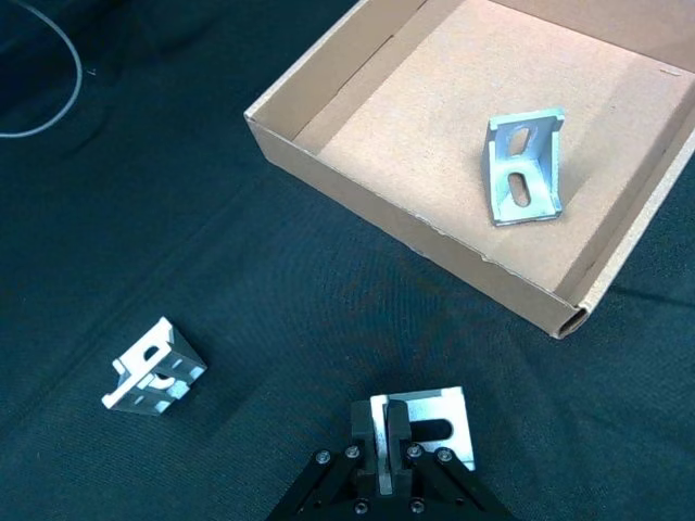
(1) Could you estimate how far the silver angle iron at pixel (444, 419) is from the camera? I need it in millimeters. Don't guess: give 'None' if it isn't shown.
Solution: about 154 millimetres
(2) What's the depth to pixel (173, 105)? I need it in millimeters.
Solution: about 306 millimetres
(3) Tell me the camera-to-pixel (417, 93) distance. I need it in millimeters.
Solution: about 280 millimetres
